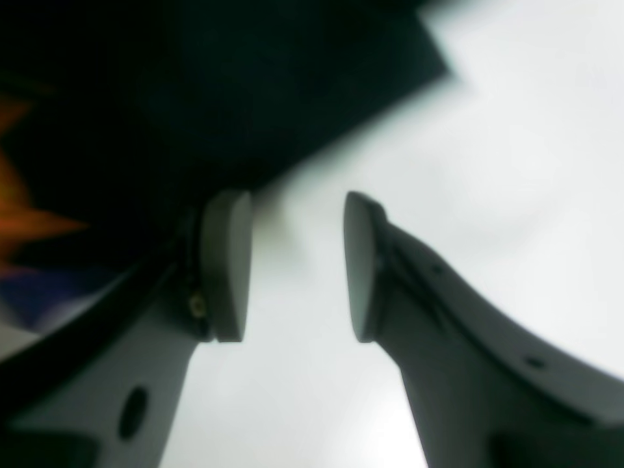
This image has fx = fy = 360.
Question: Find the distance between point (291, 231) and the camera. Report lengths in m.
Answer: 0.170 metres.

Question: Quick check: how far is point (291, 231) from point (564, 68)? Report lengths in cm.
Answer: 15.4 centimetres.

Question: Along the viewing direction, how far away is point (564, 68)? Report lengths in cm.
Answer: 17.7 centimetres.

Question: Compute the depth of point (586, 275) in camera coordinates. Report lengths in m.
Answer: 0.178 metres.

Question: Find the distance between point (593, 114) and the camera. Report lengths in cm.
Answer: 17.8 centimetres.

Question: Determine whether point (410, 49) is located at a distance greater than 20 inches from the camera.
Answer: No.

